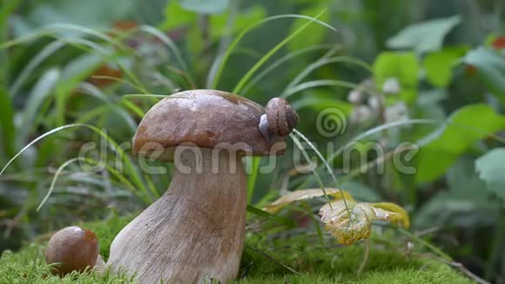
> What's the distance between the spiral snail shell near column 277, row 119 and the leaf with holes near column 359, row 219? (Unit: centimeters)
approx 7.9 centimeters
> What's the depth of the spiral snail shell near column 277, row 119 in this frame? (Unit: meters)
Roughly 0.471 meters from the viewpoint.
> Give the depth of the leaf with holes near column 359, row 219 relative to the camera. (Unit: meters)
Estimated at 0.494 meters.
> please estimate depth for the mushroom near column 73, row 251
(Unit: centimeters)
47.0 centimeters.
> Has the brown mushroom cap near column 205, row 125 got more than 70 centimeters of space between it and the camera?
No.
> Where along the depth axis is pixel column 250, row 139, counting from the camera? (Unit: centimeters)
About 47.1 centimeters from the camera.
